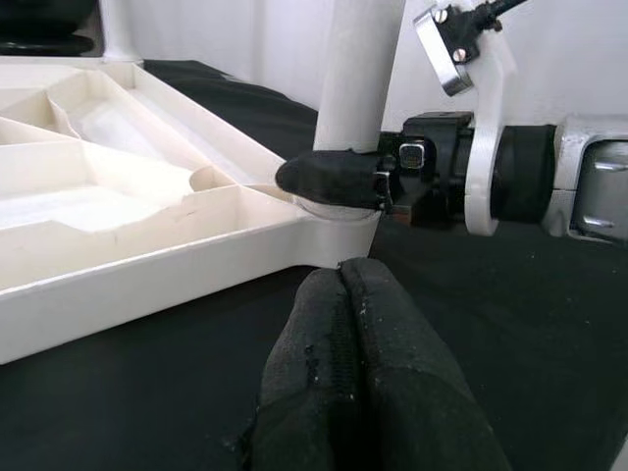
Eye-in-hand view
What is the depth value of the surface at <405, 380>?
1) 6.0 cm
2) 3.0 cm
1
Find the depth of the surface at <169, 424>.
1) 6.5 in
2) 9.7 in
1
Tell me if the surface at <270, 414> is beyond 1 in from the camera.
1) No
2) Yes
2
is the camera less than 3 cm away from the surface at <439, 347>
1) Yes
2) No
2
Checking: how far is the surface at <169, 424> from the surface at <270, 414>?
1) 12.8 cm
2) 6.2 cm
1
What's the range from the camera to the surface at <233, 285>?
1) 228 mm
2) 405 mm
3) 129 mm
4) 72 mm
1
